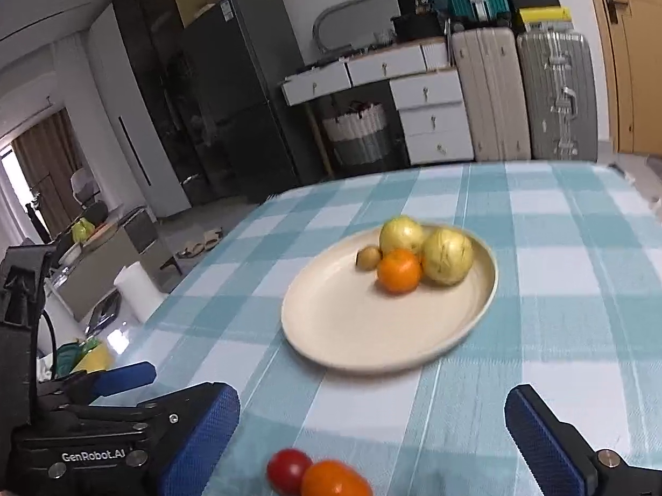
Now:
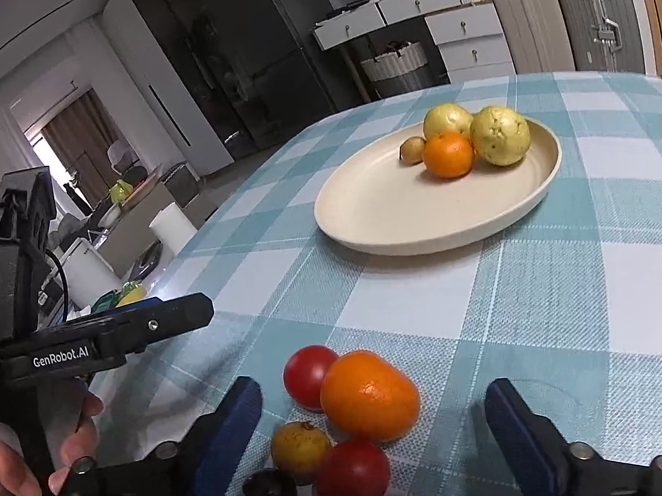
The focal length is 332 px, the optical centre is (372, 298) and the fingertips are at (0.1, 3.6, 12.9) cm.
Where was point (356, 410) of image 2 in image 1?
out of view
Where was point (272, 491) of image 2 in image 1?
out of view
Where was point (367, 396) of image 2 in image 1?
[337, 494]
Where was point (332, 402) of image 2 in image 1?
out of view
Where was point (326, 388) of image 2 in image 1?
[305, 487]
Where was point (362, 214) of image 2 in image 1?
[322, 325]
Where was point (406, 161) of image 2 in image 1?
[361, 266]
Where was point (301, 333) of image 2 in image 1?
[273, 429]
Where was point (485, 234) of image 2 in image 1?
[426, 359]
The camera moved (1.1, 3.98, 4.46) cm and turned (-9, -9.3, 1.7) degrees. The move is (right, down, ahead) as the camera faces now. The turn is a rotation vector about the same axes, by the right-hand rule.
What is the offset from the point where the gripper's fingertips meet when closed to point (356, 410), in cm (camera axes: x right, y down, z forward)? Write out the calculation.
Same point in image 1: out of view, so can't triangulate
Depth ~ 11.2 cm
Right of the camera ~ -0.6 cm
Down from the camera ~ 4.0 cm
From the fingertips = (right, down, depth) - fingertips = (-0.6, 4.0, 11.2) - (0.1, 3.6, 12.9) = (-0.7, 0.4, -1.7) cm
Would the fingertips close on that exact spot? yes
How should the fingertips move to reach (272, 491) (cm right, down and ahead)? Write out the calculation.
Same point in image 1: out of view, so can't triangulate
Depth ~ 11.4 cm
Right of the camera ~ -4.1 cm
Down from the camera ~ 7.9 cm
From the fingertips = (right, down, depth) - fingertips = (-4.1, 7.9, 11.4) - (0.1, 3.6, 12.9) = (-4.2, 4.3, -1.5) cm
Would the fingertips close on that exact spot? no
